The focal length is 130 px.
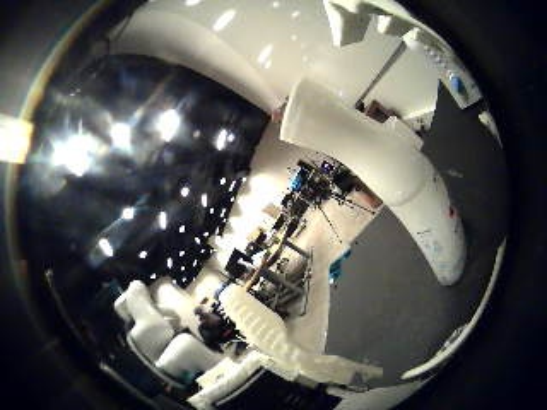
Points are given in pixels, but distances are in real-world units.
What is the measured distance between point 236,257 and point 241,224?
5.291 m

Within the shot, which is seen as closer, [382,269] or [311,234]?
[382,269]

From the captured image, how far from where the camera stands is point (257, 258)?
70.02 inches

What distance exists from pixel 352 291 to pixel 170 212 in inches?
196.92

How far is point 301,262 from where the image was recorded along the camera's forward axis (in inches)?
102.25

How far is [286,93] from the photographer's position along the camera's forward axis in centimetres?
163.3

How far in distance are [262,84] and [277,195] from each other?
15.821ft

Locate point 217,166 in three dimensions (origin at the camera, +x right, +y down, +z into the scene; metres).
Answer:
(-2.078, -1.386, 4.694)

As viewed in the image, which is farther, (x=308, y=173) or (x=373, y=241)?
(x=308, y=173)

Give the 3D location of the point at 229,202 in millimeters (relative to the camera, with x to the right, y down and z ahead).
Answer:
(-2275, 15, 6873)

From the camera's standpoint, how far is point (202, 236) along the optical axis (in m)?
6.107

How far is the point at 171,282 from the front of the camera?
187.95 inches

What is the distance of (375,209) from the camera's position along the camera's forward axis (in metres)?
1.483

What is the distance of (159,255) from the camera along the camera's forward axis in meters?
3.893

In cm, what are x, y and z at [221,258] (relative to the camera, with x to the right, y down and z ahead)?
(-304.5, 345.1, 715.7)

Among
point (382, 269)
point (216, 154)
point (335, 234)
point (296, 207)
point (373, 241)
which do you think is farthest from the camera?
point (296, 207)

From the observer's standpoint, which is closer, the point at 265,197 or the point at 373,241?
the point at 373,241

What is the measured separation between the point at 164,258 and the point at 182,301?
233.5 centimetres

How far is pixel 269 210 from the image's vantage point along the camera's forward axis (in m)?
6.245

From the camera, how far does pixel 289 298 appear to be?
1895 millimetres

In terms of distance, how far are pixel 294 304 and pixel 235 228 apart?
241.83 inches

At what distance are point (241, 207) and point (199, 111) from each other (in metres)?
5.137

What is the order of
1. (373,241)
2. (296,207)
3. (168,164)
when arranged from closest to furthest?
(373,241) < (168,164) < (296,207)
